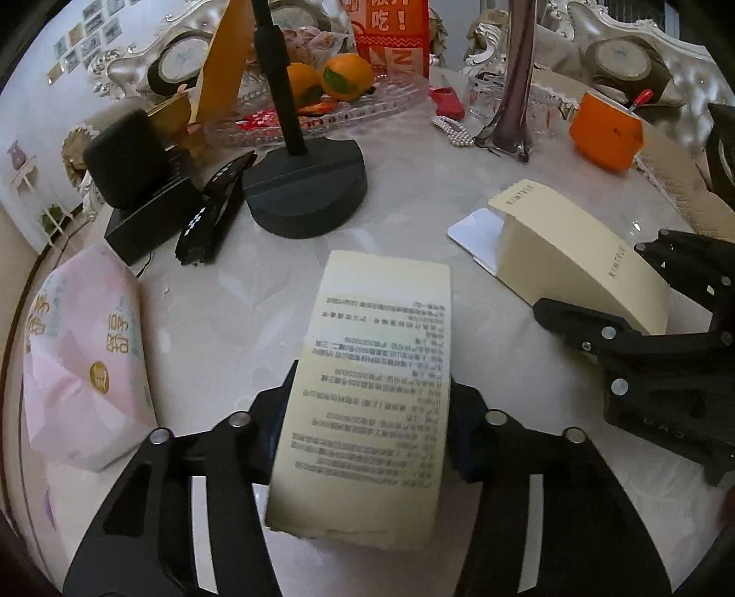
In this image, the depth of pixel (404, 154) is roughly 0.236 metres.
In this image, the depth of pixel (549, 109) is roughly 0.240 metres.
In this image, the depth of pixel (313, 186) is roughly 0.184 metres.
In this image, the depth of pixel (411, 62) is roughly 0.301 metres.
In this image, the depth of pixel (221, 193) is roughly 0.208 metres.
